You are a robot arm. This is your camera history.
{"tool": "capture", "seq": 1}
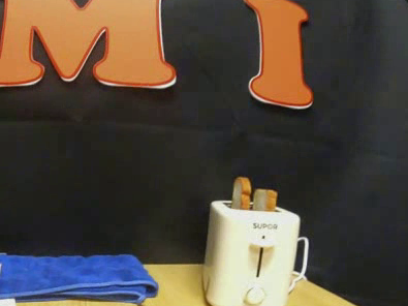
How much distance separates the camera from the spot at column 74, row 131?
The scene depth at the spot at column 74, row 131 is 63.1 cm.

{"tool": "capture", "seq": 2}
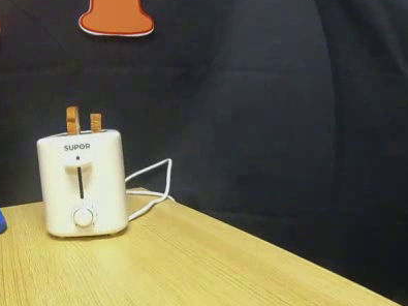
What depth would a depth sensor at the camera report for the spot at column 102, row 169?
From the lens, the spot at column 102, row 169 is about 46.8 cm away.

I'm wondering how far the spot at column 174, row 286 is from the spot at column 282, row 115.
The real-world distance between the spot at column 282, row 115 and the spot at column 174, row 286 is approximately 71.5 cm.

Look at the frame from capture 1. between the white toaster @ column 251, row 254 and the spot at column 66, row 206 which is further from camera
Of the white toaster @ column 251, row 254 and the spot at column 66, row 206, the one farther from the camera is the spot at column 66, row 206.

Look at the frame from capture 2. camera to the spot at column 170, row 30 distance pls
The scene depth at the spot at column 170, row 30 is 83.3 cm.

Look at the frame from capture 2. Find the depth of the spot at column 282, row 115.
The distance from the camera to the spot at column 282, row 115 is 93.2 cm.

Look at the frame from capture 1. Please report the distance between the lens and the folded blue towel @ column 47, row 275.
From where the picture was taken, the folded blue towel @ column 47, row 275 is about 46.0 cm away.

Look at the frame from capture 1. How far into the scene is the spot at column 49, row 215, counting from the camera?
The range from the camera to the spot at column 49, row 215 is 60.7 cm.

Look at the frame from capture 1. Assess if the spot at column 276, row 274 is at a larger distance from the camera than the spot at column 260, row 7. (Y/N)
N

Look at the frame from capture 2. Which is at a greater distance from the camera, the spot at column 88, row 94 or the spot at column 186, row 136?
Of the spot at column 88, row 94 and the spot at column 186, row 136, the more remote from the camera is the spot at column 186, row 136.

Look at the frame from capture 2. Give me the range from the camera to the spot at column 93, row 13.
The spot at column 93, row 13 sits 70.2 cm from the camera.

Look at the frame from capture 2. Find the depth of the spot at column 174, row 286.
The spot at column 174, row 286 is at a depth of 32.9 cm.

